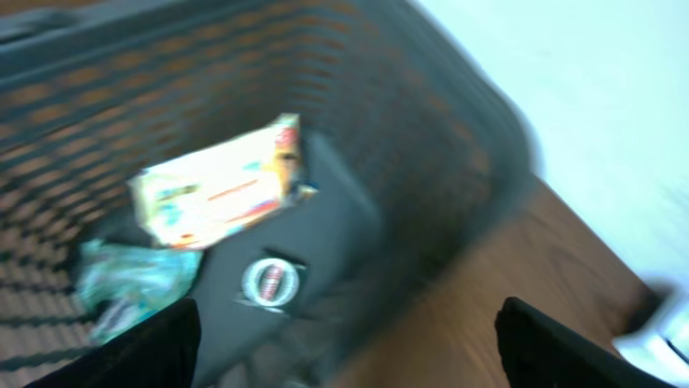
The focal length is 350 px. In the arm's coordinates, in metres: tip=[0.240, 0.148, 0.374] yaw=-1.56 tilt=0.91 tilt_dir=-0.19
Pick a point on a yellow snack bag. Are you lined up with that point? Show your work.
Yellow snack bag: at (216, 189)
Going straight down, the gripper lands at: (269, 343)
Offset right in the picture ≈ -0.080 m
Offset up in the picture ≈ 0.168 m
Picture right, in the arm's axes = (cos(yaw), sin(yaw)) = (cos(-1.56), sin(-1.56)) = (0.011, -1.000)
Picture up, in the arm's axes = (-sin(yaw), cos(yaw)) = (1.000, 0.011)
Move = offset right × picture right + offset up × picture up = -0.080 × (0.011, -1.000) + 0.168 × (1.000, 0.011) = (0.167, 0.082) m
Target = tip + move = (0.240, 0.148) + (0.167, 0.082) = (0.407, 0.230) m
Distance to move = √(0.167² + 0.082²) = 0.186 m
Lined up (within 0.02 m)? 0.186 ≥ 0.02, so no
